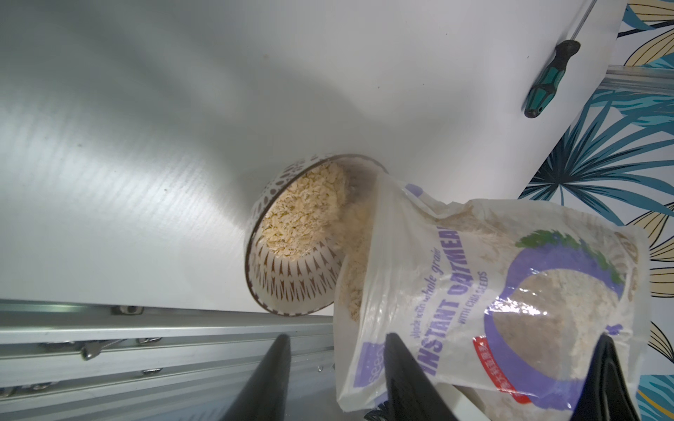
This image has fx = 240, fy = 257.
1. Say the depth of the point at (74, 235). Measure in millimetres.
121 mm
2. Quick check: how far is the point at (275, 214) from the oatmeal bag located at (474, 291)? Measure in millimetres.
125 mm
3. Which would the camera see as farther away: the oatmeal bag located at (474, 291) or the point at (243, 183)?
the point at (243, 183)
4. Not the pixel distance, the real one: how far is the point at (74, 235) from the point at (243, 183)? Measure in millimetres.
86 mm
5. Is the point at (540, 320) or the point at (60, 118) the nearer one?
the point at (60, 118)
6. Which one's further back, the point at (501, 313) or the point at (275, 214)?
the point at (275, 214)
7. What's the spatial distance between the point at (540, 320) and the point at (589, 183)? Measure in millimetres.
670 mm
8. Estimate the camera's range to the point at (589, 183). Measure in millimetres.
560 mm
